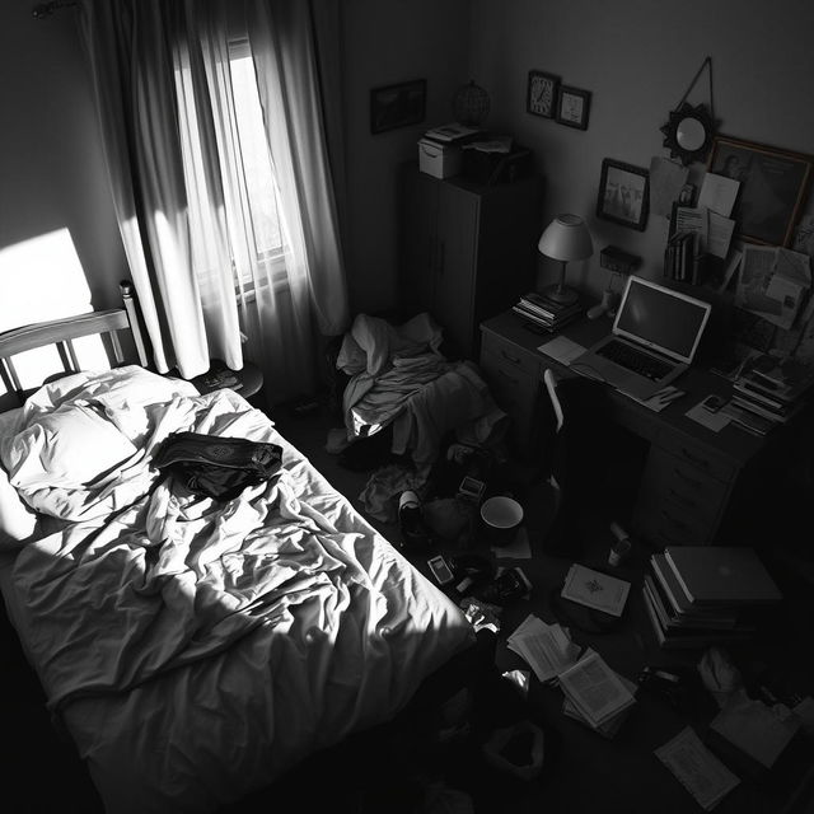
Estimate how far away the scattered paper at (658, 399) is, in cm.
303.1
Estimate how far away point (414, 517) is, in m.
3.260
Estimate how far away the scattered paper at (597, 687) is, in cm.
261.3
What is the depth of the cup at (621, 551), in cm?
317.2
